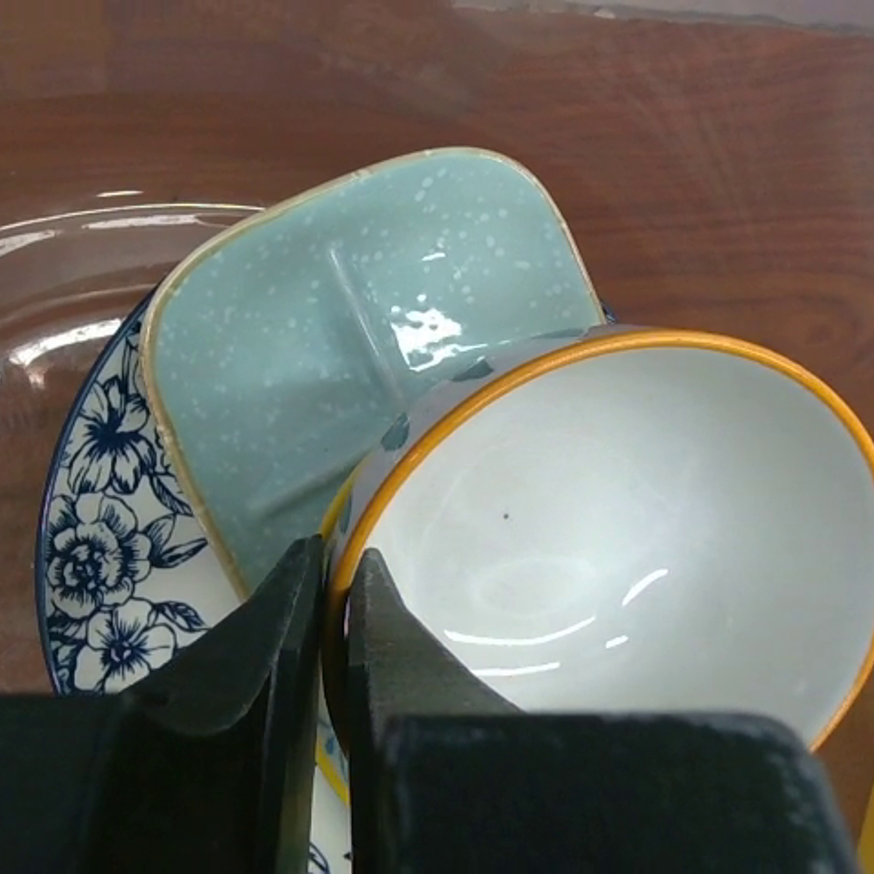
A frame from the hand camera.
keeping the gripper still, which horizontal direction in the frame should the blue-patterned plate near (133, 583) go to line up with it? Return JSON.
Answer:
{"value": "right"}
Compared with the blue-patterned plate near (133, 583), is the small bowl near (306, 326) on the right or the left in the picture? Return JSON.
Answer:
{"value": "right"}
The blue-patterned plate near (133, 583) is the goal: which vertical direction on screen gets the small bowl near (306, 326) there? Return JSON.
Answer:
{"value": "down"}
